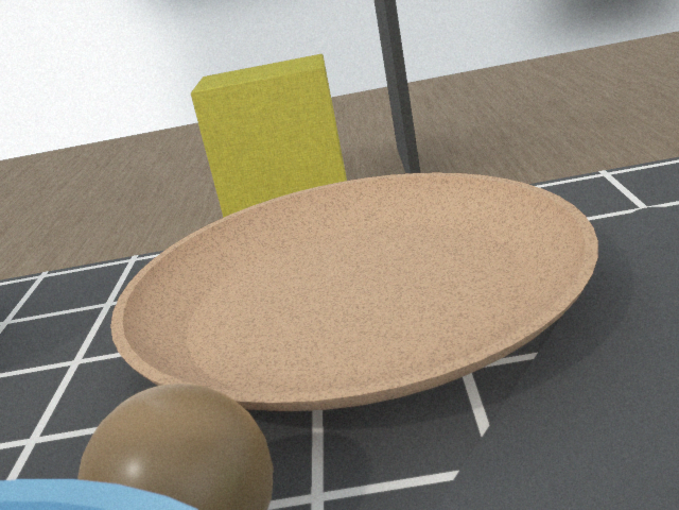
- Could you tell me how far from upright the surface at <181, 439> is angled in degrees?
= 53
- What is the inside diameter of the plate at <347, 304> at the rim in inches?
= 6.3
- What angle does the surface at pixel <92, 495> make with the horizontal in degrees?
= 0
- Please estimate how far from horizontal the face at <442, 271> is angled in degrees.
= 0
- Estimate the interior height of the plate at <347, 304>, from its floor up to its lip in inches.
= 0.6
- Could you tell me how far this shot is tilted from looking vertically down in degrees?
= 66
